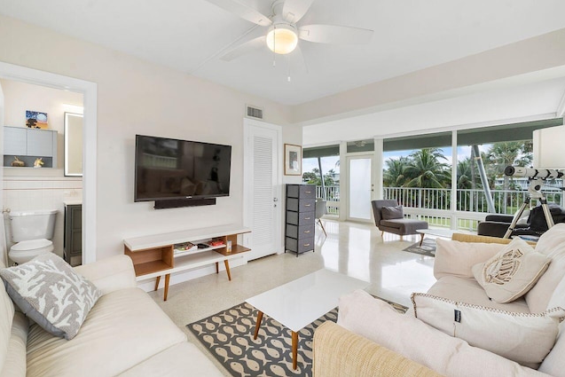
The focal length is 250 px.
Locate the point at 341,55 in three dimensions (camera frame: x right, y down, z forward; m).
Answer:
(0.59, -1.32, 2.45)

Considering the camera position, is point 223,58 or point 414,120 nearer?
point 223,58

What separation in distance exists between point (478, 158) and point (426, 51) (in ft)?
13.8

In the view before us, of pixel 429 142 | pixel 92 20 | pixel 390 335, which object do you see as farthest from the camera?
pixel 429 142

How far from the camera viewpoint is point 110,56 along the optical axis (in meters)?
2.39

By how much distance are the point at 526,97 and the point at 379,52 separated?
2886 millimetres

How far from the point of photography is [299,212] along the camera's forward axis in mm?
3929

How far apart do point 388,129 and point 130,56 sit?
526cm

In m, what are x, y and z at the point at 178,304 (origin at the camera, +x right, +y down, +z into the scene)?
(-1.00, 1.12, 2.37)

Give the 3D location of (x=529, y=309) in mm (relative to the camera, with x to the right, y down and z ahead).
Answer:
(1402, 686, 1399)

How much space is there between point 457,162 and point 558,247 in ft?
15.8

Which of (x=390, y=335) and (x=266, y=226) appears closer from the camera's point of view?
(x=390, y=335)

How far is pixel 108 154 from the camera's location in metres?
2.40

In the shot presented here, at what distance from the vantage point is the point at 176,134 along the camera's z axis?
284 cm

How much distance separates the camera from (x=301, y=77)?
3002mm

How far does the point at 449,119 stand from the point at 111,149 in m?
5.57

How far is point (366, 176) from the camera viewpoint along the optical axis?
6.95 m

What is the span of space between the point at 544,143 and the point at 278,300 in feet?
8.80

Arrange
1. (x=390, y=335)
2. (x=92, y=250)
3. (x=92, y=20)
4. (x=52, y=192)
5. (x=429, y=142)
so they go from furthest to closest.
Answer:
(x=429, y=142) > (x=52, y=192) > (x=92, y=250) > (x=92, y=20) > (x=390, y=335)

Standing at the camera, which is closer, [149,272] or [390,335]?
[390,335]

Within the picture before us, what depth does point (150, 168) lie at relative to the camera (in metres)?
2.48

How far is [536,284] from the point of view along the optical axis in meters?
1.42

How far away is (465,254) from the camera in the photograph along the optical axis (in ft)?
6.58
